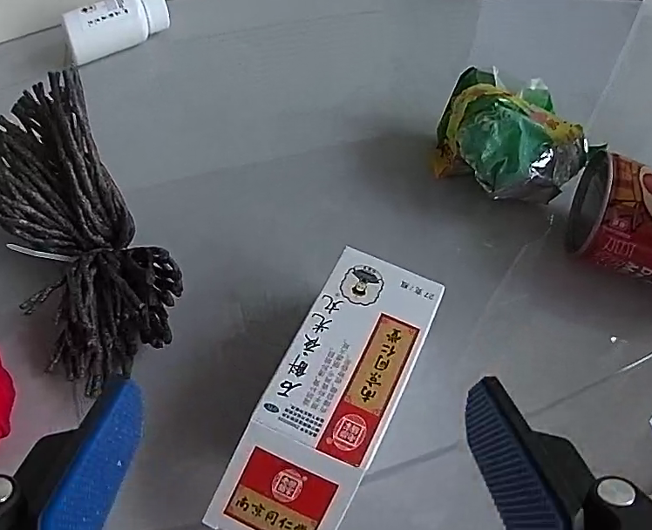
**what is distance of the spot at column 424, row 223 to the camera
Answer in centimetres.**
Depth: 30.3 centimetres.

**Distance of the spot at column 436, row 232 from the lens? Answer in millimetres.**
I'd say 301 millimetres.

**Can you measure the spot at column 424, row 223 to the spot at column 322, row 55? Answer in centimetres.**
Roughly 17.0 centimetres.

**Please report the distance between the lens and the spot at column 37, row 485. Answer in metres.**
It's 0.076 metres away.

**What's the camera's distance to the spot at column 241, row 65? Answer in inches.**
I'd say 14.8 inches.

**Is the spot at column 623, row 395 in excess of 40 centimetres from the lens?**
Nope.

